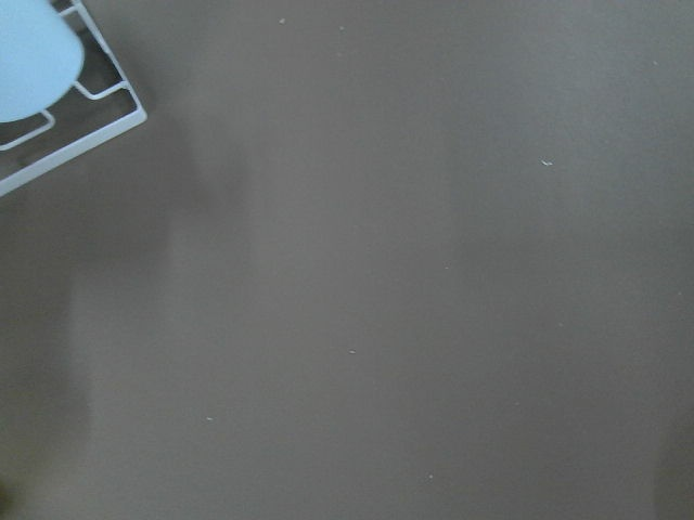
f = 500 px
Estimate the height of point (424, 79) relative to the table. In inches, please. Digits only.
0.0
